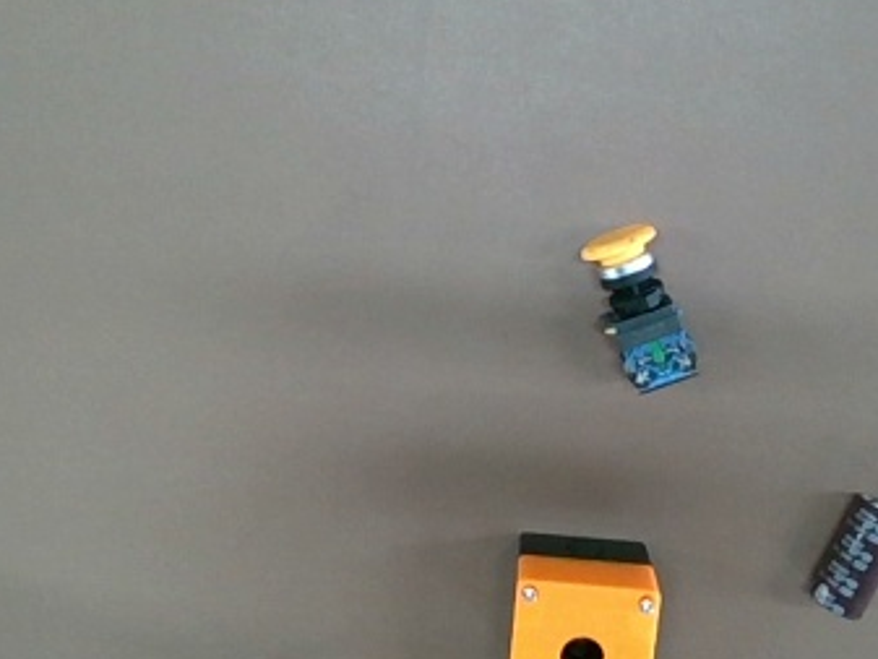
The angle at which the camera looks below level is 78 degrees.
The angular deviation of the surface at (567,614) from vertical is 88 degrees.
